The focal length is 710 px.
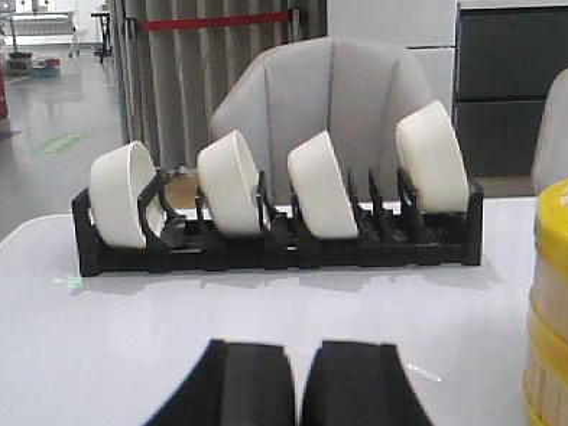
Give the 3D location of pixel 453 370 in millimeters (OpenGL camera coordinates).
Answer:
(124, -116, -515)

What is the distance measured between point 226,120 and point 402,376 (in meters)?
1.413

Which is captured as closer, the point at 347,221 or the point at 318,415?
the point at 318,415

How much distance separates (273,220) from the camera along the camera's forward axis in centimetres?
77.8

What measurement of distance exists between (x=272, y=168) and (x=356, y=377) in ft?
4.821

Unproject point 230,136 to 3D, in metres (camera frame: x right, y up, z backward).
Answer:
(-0.056, 0.081, -0.750)

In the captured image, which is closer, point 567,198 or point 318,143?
point 567,198

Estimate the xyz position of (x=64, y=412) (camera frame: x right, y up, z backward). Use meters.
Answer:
(-0.149, -0.135, -0.483)

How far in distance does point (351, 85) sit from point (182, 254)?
921 mm

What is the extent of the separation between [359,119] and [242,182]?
87.2 centimetres

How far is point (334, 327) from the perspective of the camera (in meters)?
0.589

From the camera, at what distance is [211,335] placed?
58.4 cm

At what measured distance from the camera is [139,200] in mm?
724

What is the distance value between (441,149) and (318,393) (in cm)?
61.5

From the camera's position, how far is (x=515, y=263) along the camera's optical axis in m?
0.708

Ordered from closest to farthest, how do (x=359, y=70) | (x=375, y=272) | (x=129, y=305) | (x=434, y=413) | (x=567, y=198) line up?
(x=567, y=198)
(x=434, y=413)
(x=129, y=305)
(x=375, y=272)
(x=359, y=70)

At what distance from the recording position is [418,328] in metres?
0.583

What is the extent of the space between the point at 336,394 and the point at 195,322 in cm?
51.9

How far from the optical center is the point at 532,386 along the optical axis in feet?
1.440

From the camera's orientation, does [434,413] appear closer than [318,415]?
No

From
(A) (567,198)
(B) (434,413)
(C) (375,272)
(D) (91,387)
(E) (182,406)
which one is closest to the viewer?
(E) (182,406)

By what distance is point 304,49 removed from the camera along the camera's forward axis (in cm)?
157.4

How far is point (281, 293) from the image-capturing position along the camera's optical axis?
0.662m
